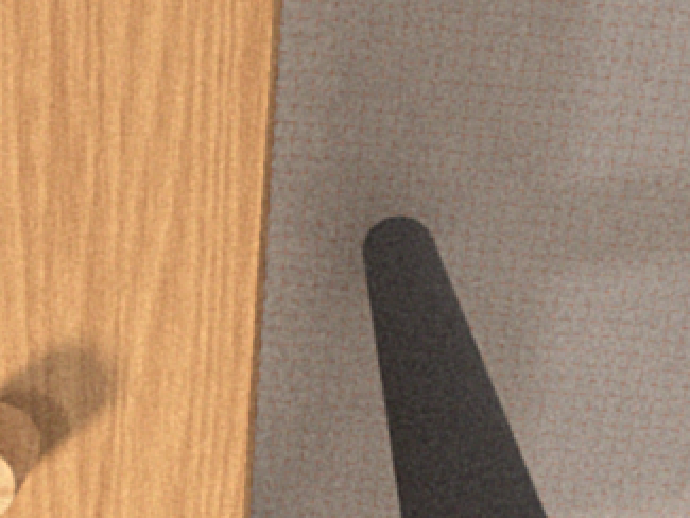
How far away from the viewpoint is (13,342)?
341mm

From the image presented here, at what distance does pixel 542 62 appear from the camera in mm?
1094

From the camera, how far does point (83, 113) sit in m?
0.32

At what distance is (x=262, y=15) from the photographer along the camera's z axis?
0.31m

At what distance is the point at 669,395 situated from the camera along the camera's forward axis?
1.23 meters

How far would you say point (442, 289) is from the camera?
905 millimetres

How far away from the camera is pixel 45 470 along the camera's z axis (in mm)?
358
